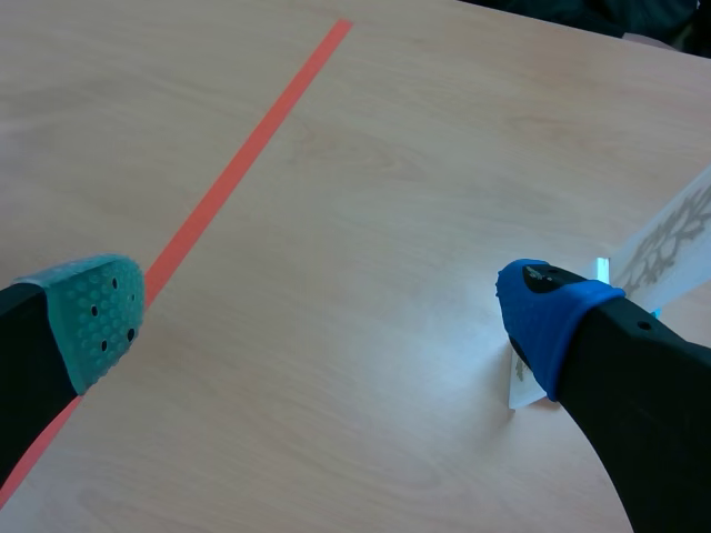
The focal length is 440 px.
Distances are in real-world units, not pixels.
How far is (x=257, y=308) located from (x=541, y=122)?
0.337 m

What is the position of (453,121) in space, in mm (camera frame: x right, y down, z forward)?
(93, -146, 441)

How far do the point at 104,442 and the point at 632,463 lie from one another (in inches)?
12.46

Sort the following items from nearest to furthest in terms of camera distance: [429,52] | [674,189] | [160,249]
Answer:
[160,249] < [674,189] < [429,52]

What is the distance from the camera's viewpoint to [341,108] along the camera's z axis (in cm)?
44.8

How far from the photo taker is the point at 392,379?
12.29 inches

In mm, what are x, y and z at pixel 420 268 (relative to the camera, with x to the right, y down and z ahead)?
(47, 3, 357)

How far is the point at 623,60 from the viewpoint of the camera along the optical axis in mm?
494

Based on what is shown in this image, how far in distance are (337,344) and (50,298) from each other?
246mm

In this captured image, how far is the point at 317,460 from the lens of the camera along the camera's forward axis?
0.933 feet

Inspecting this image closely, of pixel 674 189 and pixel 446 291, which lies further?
pixel 674 189

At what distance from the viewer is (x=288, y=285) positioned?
347 mm

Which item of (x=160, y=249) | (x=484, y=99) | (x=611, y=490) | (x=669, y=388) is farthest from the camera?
(x=484, y=99)

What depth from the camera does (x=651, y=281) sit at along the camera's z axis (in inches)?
9.97

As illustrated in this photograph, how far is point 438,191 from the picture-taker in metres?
0.396

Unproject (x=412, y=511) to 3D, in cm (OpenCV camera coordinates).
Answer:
(3.2, 15.5, 27.1)

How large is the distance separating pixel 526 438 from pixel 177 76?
484 mm

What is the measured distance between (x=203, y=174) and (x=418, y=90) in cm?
23.9

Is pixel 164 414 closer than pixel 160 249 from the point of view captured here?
Yes

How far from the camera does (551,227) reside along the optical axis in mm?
380

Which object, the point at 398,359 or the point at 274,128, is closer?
the point at 398,359

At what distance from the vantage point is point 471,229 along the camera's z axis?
1.236 ft

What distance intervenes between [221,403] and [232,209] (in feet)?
0.551
